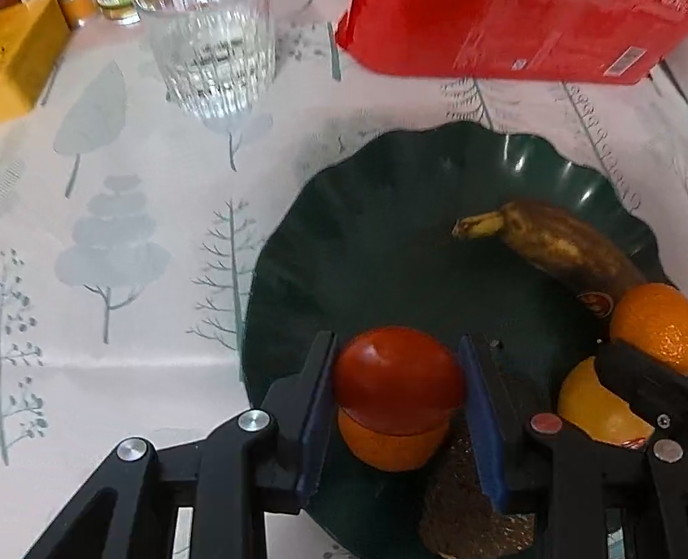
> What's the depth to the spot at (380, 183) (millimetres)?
~212 mm
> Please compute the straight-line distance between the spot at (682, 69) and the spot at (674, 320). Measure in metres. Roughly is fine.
~0.35 m
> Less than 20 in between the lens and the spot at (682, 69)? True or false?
True
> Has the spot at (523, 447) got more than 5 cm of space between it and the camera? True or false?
True
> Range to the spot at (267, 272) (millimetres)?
~185 mm
